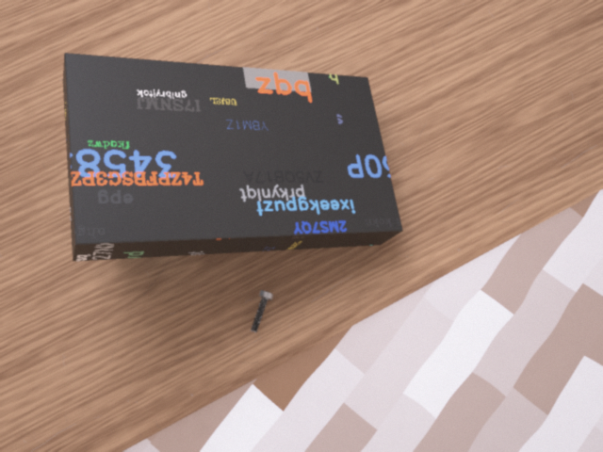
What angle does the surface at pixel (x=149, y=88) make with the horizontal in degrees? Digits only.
23
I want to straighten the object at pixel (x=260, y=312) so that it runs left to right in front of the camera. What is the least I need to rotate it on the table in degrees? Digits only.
72
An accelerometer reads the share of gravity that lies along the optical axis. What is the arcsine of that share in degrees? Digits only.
73
